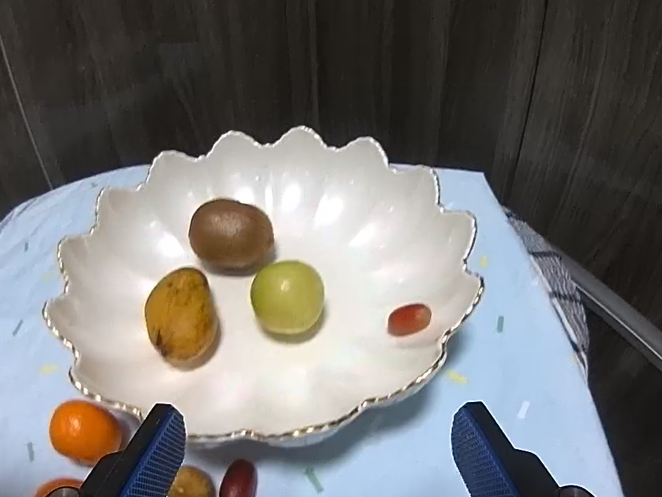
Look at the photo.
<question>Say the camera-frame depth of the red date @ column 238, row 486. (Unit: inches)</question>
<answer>~8.5 inches</answer>
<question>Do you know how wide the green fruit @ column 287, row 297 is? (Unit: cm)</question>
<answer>~4.6 centimetres</answer>
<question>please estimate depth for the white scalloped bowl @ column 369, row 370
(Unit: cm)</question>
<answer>~26.3 centimetres</answer>
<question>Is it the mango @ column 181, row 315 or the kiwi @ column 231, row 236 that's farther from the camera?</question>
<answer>the kiwi</answer>
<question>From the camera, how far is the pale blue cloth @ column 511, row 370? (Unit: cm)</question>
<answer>~26.7 centimetres</answer>
